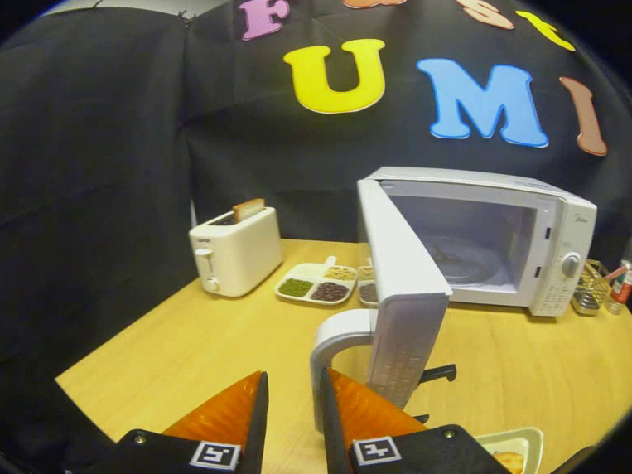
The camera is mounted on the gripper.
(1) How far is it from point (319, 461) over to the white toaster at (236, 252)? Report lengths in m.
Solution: 0.431
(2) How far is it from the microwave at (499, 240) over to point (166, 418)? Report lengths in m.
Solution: 0.708
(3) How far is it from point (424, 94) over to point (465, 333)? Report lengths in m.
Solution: 0.678
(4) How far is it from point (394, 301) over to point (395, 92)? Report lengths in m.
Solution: 0.762
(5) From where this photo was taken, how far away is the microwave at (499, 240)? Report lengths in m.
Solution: 0.502
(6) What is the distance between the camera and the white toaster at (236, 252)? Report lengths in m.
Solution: 0.511
